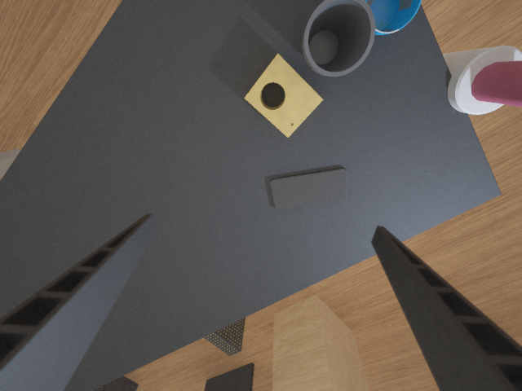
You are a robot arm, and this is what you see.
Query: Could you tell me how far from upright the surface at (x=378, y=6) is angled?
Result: 90°
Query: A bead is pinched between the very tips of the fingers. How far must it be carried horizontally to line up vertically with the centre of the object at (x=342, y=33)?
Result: 4.9 inches
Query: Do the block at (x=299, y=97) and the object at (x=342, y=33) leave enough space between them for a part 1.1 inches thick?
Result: no
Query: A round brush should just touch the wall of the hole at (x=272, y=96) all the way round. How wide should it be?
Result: 1.5 inches
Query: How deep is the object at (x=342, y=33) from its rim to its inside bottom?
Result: 3.9 inches
